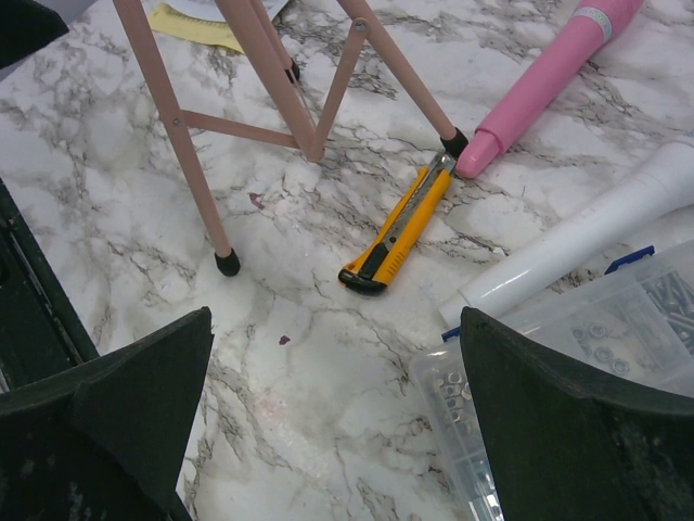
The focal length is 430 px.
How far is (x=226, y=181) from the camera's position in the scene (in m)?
0.439

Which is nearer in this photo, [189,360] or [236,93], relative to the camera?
[189,360]

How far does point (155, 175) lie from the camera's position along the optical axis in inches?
18.56

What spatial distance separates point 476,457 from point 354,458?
0.086 meters

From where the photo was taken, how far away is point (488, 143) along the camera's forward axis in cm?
34.6

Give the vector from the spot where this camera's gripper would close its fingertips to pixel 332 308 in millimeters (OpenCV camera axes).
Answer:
(-9, 18, 204)

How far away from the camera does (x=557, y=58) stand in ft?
1.145

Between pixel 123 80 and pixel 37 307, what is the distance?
1.023 ft

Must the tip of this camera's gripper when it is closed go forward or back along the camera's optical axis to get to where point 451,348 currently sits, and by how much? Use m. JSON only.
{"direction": "forward", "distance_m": 0.165}

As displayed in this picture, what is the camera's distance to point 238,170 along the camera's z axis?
0.441 m

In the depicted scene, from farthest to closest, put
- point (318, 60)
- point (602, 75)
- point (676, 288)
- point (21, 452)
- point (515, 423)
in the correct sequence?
point (318, 60) > point (602, 75) > point (676, 288) > point (515, 423) > point (21, 452)

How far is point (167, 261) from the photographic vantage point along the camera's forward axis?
16.52 inches

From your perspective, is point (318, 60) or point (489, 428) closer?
point (489, 428)

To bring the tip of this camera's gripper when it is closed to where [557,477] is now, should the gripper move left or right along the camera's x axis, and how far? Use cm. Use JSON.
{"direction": "right", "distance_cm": 4.5}

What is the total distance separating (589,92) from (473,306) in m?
0.230

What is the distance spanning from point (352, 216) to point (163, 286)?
7.71 inches

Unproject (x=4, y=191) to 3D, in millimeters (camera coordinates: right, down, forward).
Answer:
(-439, -92, 534)

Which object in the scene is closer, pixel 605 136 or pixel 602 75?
pixel 605 136

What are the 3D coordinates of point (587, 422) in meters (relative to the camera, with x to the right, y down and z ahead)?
(0.039, 0.026, 0.068)

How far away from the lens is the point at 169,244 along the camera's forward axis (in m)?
0.427

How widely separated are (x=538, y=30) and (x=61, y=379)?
1.556 feet

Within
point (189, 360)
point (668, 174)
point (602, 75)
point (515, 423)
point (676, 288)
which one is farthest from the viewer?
point (602, 75)

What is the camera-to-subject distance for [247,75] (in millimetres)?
496

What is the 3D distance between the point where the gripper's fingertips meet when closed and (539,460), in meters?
0.080

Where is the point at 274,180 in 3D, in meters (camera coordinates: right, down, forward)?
(-0.075, -0.082, 0.423)

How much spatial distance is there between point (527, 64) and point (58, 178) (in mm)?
545

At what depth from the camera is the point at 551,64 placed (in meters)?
0.349
